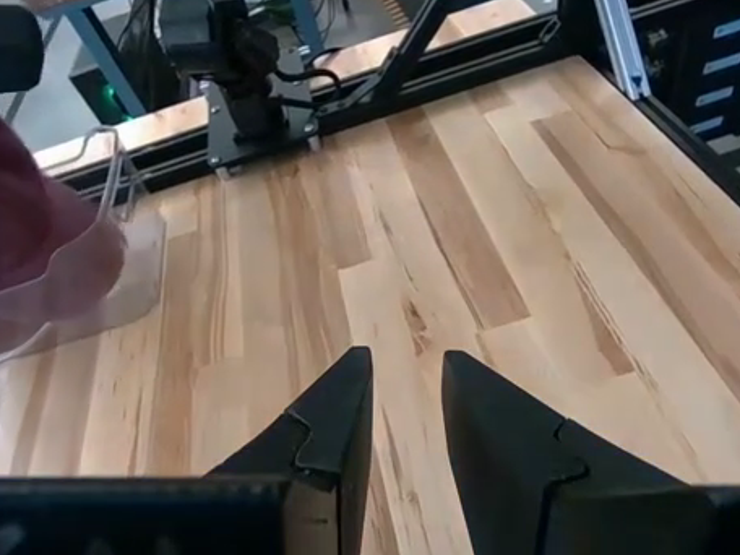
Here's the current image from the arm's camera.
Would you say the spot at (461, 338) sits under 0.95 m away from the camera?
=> Yes.
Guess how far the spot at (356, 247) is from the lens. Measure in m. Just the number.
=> 0.470
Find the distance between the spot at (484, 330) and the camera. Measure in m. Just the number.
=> 0.386
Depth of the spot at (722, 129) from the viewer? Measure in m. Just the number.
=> 0.669
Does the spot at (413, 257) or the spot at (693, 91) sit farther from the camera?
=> spot at (693, 91)
